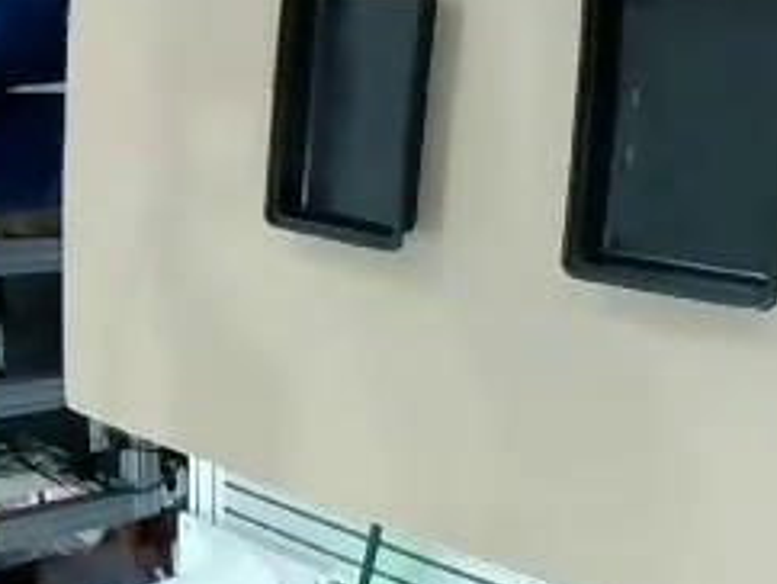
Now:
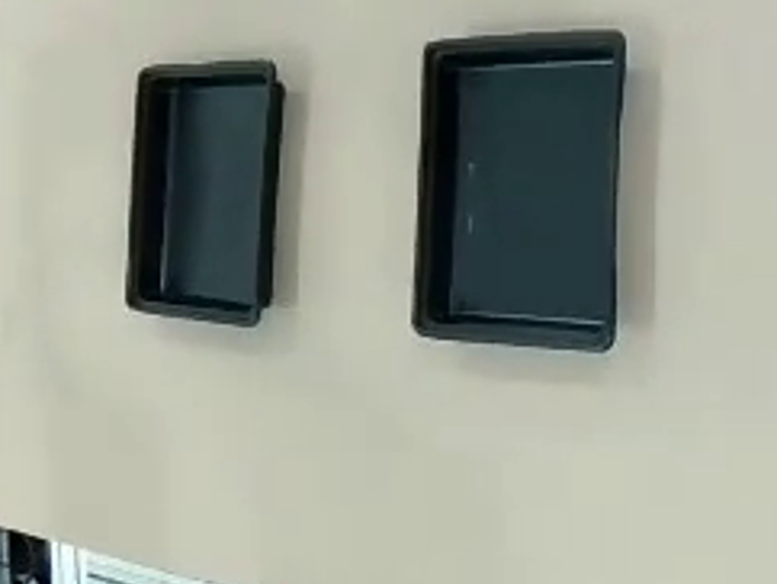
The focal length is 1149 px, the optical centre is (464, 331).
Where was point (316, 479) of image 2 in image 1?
[453, 416]
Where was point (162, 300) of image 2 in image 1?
[302, 216]
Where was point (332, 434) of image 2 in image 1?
[473, 370]
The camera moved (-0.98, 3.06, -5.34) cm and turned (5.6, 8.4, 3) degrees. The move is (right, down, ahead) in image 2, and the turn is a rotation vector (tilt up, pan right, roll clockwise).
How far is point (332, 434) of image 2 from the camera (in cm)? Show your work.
In image 1: (473, 370)
Lens distortion: small
With the camera's turn undone = (473, 370) rotated by (-5.6, -8.4, -3) degrees = (308, 488)
Parallax in y = 488 - 434 = 54 px
Pixels from centre = 488 - 331 = 157 px
Depth = (focal length * move down - pixels from centre * move ahead) / parallax = (1149 * 3.06 - 157 * (-5.34)) / 54 = (3515.94 - (-838.38)) / 54 = 4354.32 / 54 = 80.6 cm
